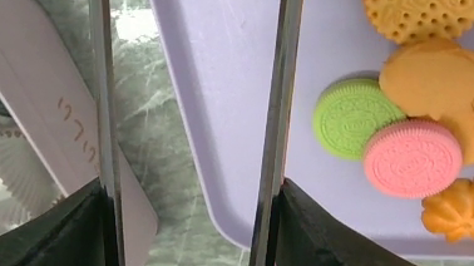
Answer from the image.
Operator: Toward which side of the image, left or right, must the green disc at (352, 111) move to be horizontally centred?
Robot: left
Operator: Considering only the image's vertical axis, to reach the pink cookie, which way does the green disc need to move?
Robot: down
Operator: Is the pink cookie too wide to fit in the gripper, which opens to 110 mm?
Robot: no
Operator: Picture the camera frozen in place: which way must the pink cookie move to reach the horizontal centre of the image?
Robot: left
